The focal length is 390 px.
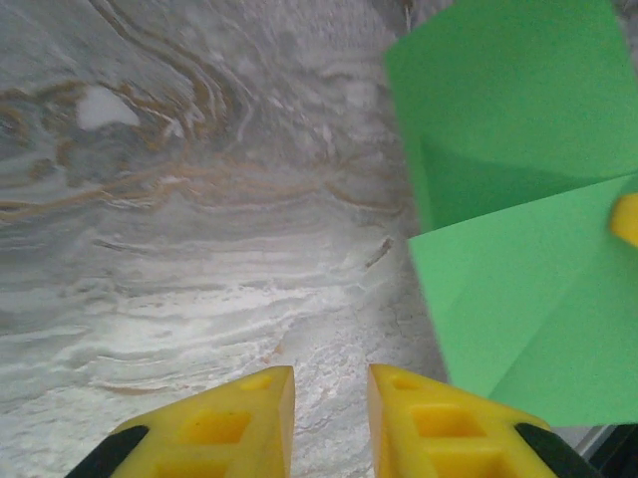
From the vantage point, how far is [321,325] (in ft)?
0.650

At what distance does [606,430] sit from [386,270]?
10.61 inches

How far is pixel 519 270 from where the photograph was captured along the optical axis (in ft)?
0.539

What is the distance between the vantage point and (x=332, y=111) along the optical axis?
21.4 centimetres

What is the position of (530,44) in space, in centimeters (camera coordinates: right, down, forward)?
(9.1, -8.6, 17.0)

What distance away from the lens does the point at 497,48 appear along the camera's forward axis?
18.0 centimetres

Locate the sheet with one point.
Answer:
[518,199]

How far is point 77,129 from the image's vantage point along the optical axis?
152 millimetres

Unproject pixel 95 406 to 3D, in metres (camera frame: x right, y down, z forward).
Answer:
(-0.087, 0.063, 0.147)

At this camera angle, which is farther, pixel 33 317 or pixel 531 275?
pixel 531 275

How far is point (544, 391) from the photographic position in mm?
166

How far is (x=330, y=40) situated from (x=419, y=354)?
18.6 cm

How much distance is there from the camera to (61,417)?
0.141 metres

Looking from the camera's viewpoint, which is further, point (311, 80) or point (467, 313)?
point (311, 80)

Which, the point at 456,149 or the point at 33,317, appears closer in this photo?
the point at 33,317

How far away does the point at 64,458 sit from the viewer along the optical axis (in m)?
0.140

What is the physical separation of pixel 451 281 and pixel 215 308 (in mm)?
106

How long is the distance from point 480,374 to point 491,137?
0.111 metres
